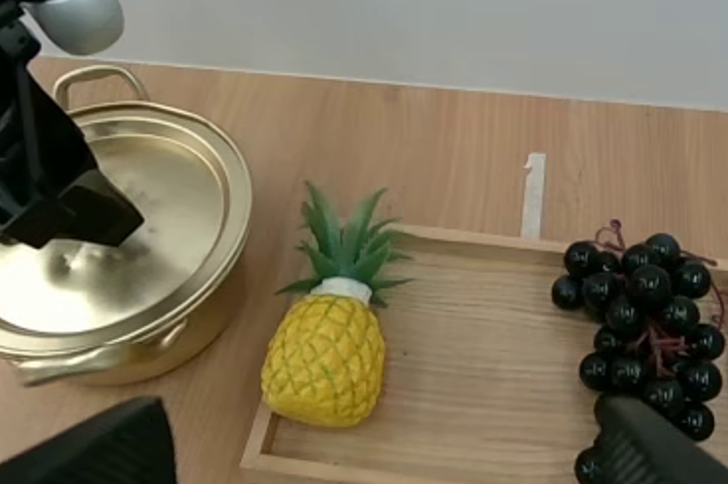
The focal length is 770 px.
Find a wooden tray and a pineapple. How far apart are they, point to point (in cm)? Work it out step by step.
Wooden tray: pixel (477, 429), depth ≈ 40.6 cm
Pineapple: pixel (323, 364), depth ≈ 36.7 cm
Gap in the image plane ≈ 8.5 cm
Depth gap = 40.6 − 36.7 = 3.9 cm
Straight-line distance = √(gap in the image plane² + depth gap²) = √(8.5² + 3.9²) = 9.4 cm
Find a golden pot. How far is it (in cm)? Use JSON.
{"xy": [95, 315], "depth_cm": 37.7}
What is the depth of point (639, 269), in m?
0.395
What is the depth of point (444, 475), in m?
0.390
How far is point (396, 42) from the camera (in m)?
0.549
